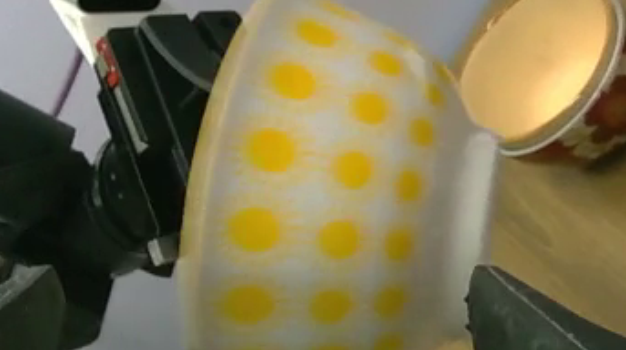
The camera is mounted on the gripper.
In the gripper's forward direction, the gap from the tips to the tan bowl near x=561, y=72 measures 24.1 cm.
The lateral offset of the tan bowl near x=561, y=72 from the gripper fingertips is 16.6 cm to the right.
